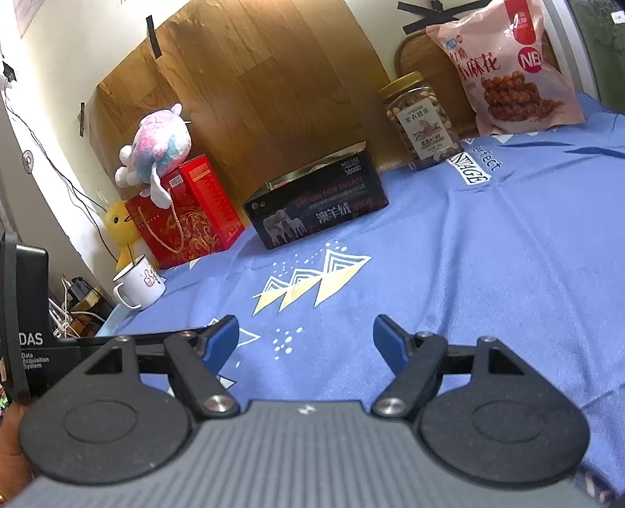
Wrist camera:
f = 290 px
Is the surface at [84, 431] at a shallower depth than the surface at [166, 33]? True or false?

true

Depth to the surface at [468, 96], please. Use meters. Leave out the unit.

0.412

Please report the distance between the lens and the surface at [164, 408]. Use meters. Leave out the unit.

0.050

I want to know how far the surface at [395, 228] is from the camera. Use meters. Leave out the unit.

0.316

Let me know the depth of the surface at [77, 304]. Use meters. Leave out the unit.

0.674

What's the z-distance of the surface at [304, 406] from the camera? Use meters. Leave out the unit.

0.056

